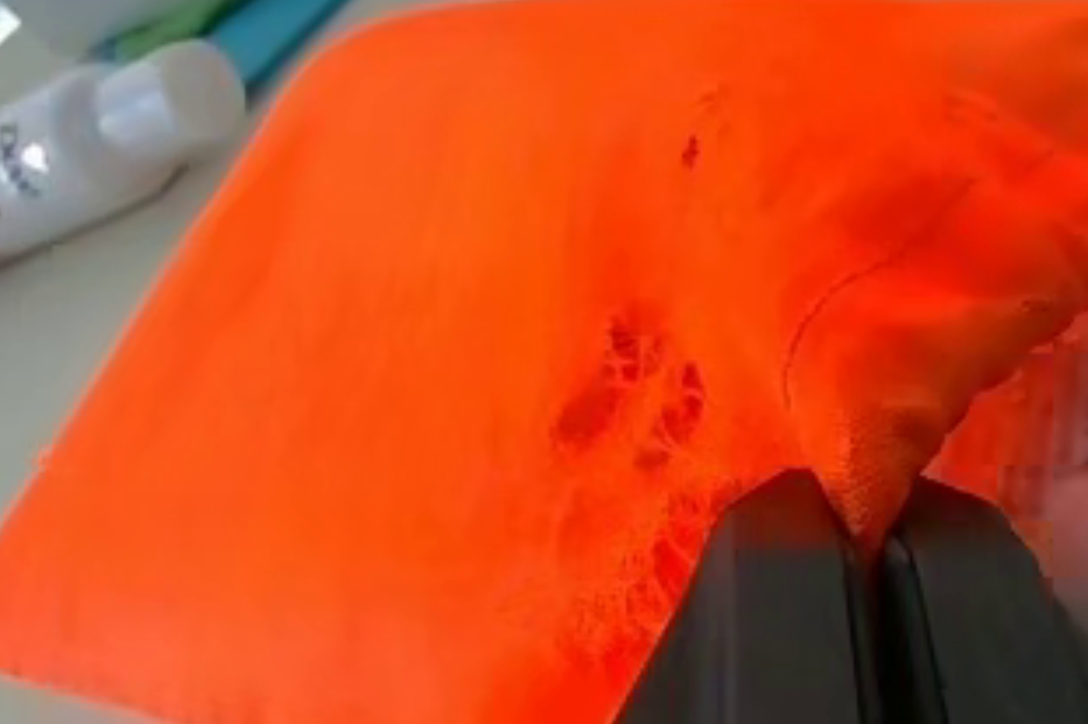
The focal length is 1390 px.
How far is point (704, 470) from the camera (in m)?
0.125
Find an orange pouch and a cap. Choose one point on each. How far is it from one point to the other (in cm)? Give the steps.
Orange pouch: pixel (564, 267), depth ≈ 15.5 cm
Cap: pixel (169, 110), depth ≈ 35.6 cm
Offset across the image ≈ 13.9 cm
Depth offset = 35.6 - 15.5 = 20.1 cm
Straight-line distance = √(offset across the image² + depth offset²) = √(13.9² + 20.1²) = 24.4 cm
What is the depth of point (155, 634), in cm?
18.2
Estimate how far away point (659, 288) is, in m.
0.146
